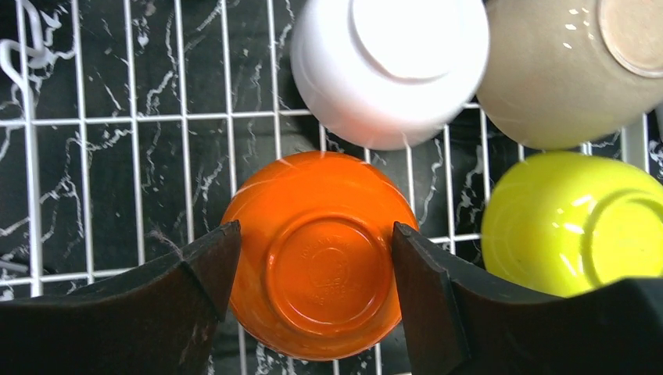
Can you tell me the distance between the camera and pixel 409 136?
0.606 feet

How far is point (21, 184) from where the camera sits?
0.22 meters

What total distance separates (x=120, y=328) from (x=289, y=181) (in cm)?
9.8

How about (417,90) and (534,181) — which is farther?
(534,181)

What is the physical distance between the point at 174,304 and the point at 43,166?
208 mm

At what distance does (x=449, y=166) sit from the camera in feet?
0.85

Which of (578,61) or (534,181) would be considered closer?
(578,61)

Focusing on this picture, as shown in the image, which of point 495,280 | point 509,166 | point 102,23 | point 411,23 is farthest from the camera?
point 509,166

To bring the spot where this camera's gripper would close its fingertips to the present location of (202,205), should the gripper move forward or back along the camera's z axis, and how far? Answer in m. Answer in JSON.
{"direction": "forward", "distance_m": 0.086}

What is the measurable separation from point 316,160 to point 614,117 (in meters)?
0.16

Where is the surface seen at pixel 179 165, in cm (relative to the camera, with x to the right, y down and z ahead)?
(-10.5, -1.8, 23.3)

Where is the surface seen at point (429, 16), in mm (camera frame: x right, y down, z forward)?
(45, -80, 154)

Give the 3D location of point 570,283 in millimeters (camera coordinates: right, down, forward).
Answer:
(122, 48, 172)

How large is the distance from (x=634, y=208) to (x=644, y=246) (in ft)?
0.07

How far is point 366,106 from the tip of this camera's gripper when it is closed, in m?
0.07

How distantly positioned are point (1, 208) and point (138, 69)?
126mm

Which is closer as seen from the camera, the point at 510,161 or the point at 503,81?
the point at 503,81

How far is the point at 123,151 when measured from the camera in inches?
8.97

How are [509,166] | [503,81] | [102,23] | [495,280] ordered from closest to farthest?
[495,280]
[503,81]
[102,23]
[509,166]

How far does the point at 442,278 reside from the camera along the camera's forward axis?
3.29 inches

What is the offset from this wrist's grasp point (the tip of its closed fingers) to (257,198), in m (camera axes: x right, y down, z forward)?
(-0.026, -0.014, 0.003)

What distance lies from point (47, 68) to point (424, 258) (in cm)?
26.7

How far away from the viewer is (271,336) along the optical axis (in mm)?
151

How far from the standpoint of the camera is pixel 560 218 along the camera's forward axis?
17.4 cm

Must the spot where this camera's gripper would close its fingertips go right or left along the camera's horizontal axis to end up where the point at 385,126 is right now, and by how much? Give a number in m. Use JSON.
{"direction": "right", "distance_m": 0.035}

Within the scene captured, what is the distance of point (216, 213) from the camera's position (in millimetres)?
236

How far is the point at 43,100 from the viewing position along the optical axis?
22.1 centimetres
